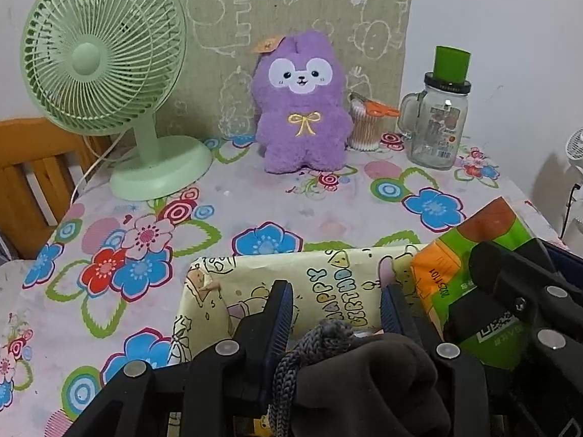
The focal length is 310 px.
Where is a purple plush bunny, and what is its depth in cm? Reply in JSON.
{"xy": [301, 104], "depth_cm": 40.3}
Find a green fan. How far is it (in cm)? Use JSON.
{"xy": [103, 58], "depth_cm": 22.1}
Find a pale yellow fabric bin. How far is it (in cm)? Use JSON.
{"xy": [331, 286], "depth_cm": 19.0}
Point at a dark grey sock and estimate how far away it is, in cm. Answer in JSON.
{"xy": [372, 403], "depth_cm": 6.1}
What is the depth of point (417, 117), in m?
0.444
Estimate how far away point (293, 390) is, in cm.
7.1
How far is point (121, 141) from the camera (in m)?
0.485
